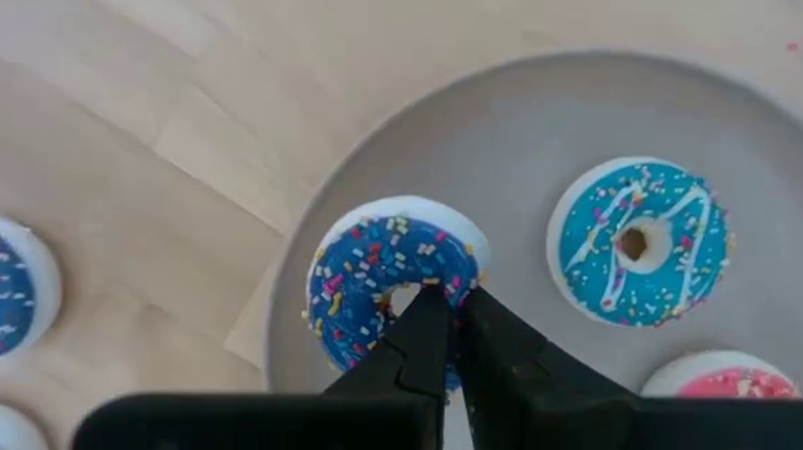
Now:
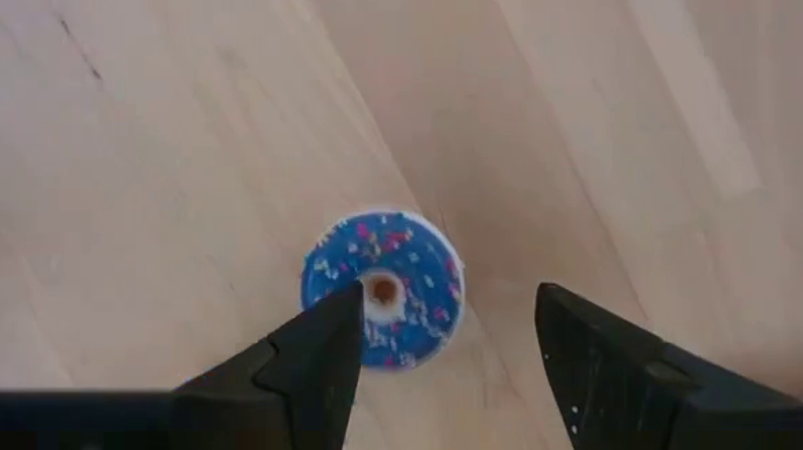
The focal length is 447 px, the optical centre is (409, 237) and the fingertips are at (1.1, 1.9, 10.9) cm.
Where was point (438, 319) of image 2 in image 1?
[0, 284]
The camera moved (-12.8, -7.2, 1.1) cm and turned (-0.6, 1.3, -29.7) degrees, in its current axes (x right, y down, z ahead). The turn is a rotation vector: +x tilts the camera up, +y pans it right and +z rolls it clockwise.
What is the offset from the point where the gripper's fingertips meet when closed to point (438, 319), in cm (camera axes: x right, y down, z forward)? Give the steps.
Match in image 1: (0, 284)
Lens distortion: small
Without the rotation = (0, 284) rotated by (0.6, -1.3, 29.7) degrees = (13, 64)
Parallax in x = 13 - 438 = -425 px
Pixels from centre = 13 - 409 = -396 px
Depth = (focal length * move right - pixels from centre * move ahead) / parallax = (447 * (-12.8) - (-396) * 1.1) / (-425) = (-5721.6 - (-435.6)) / (-425) = -5286 / (-425) = 12.4 cm
Right of the camera = (x - centre x) * depth / focal length = (438 - 409) * 12.4 / 447 = 0.8 cm
Down from the camera = (y - centre y) * depth / focal length = (319 - 237) * 12.4 / 447 = 2.3 cm
Offset = (right, down, depth) - fingertips = (0.8, 2.3, 12.4) - (1.1, 1.9, 10.9) = (-0.3, 0.4, 1.5) cm
Between the fingers? maybe
